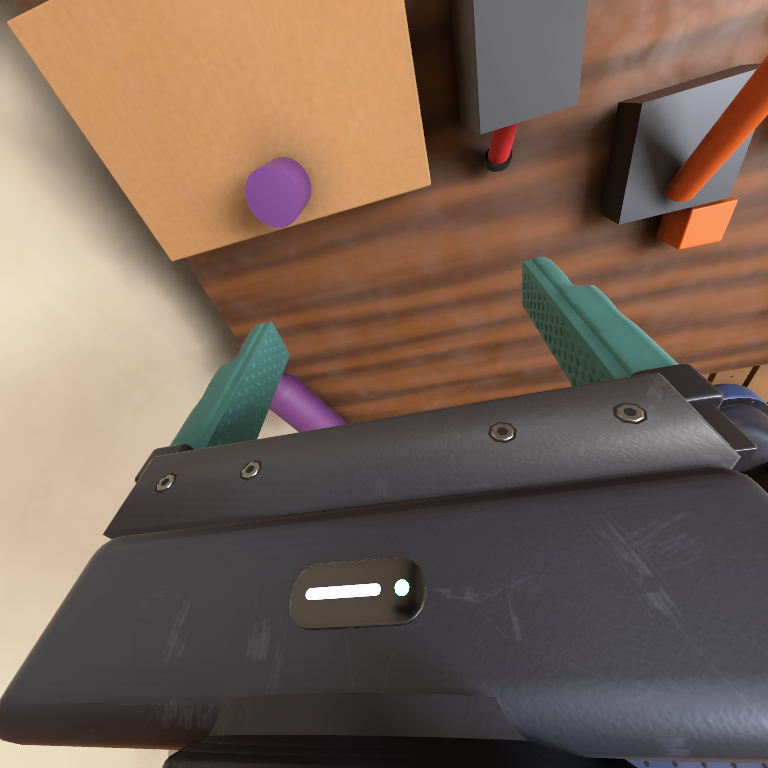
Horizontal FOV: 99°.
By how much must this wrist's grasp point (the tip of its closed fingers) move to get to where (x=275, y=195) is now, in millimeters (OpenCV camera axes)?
(-91, -118, 113)

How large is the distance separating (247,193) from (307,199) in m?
0.053

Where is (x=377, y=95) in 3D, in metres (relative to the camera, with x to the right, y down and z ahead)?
(-0.005, -0.228, 0.261)

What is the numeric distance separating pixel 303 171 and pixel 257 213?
0.059 m

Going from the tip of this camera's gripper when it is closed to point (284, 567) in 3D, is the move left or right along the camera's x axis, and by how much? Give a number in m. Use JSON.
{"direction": "left", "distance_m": 0.019}

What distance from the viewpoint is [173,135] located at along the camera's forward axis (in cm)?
27.9

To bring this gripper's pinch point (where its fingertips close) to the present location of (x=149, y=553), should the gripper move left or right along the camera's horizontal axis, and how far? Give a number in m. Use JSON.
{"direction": "left", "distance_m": 0.046}

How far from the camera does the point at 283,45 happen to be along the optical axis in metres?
0.243

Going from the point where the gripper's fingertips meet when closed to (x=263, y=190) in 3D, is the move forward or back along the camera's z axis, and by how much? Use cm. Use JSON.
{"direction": "forward", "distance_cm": 11.1}

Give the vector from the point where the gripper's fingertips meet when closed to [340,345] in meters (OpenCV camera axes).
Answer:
(-0.070, -0.026, 0.350)

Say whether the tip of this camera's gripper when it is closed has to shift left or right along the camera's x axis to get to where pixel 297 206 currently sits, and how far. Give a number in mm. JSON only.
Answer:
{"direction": "left", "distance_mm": 75}

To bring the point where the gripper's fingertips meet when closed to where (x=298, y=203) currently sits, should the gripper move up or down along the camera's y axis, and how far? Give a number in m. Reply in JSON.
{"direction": "up", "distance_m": 0.114}

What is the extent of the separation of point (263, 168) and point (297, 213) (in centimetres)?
3.8

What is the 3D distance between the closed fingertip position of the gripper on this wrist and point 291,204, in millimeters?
182

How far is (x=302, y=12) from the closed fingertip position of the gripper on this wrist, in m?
0.252

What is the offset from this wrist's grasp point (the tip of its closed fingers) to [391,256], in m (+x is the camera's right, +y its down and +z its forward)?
(0.005, -0.126, 0.260)

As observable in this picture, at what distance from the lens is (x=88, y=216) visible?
44.4 cm

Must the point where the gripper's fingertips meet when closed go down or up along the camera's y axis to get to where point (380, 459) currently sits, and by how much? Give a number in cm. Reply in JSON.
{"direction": "down", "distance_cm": 4.6}

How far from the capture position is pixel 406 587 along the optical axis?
0.043 metres

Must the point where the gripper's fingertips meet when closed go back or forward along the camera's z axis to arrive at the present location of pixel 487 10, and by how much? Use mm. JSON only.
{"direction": "forward", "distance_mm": 62}
